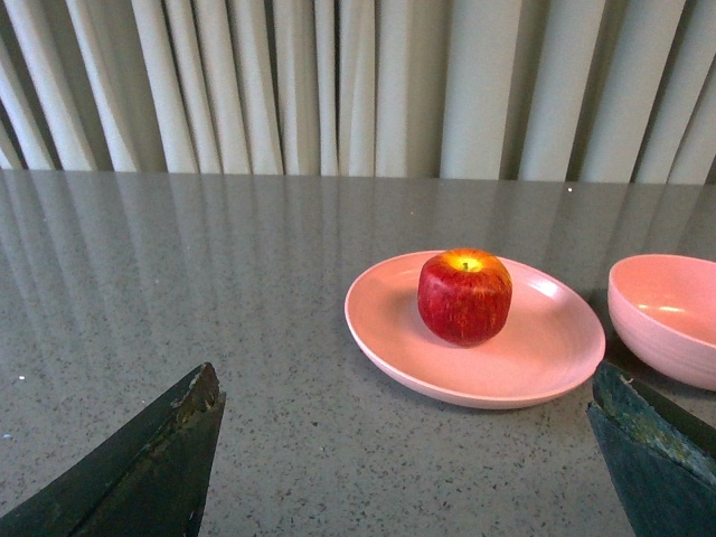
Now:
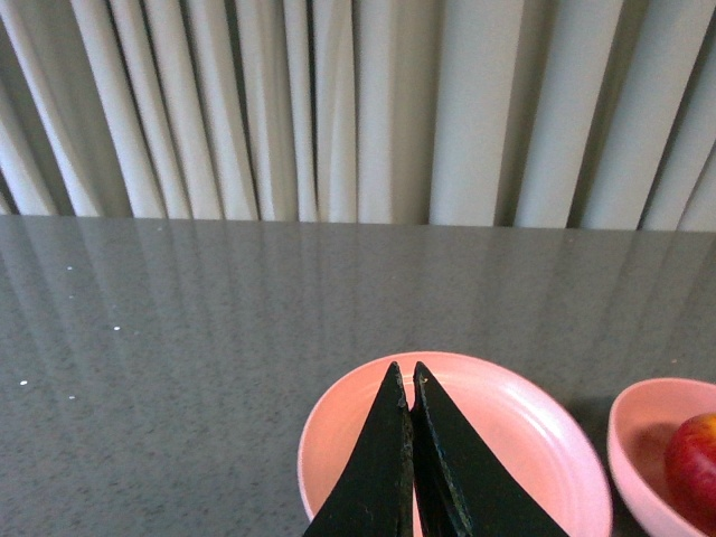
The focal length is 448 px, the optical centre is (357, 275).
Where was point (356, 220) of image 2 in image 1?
[373, 175]
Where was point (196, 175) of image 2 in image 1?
[228, 130]
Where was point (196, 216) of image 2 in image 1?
[226, 171]
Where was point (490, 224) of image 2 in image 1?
[496, 178]
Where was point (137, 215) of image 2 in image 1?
[171, 170]
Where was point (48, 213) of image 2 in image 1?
[90, 168]
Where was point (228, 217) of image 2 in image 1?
[256, 172]
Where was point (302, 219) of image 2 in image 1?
[324, 174]
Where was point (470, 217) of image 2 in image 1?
[477, 172]
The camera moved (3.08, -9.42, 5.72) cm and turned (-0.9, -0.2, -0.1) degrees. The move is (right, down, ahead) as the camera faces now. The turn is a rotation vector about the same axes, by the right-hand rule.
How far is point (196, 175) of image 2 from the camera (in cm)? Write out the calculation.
Same point in image 1: (228, 130)
Lens distortion: small
With the camera's turn undone = (228, 130) rotated by (0.9, 0.2, 0.1) degrees = (229, 122)
Disparity in y = 122 − 175 = -53 px
Pixels from centre = 122 − 275 = -153 px
Depth = (focal length × move down − pixels from centre × move ahead) ÷ disparity = (448 × (-9.42) − (-153) × 5.72) ÷ (-53) = (-4220.16 − (-875.16)) ÷ (-53) = -3345 ÷ (-53) = 63.1 cm
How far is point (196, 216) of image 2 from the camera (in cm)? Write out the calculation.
Same point in image 1: (226, 171)
Lens distortion: small
With the camera's turn undone = (226, 171) rotated by (0.9, 0.2, 0.1) degrees = (227, 163)
Disparity in y = 163 − 216 = -53 px
Pixels from centre = 163 − 275 = -112 px
Depth = (focal length × move down − pixels from centre × move ahead) ÷ disparity = (448 × (-9.42) − (-112) × 5.72) ÷ (-53) = (-4220.16 − (-640.64)) ÷ (-53) = -3579.52 ÷ (-53) = 67.5 cm
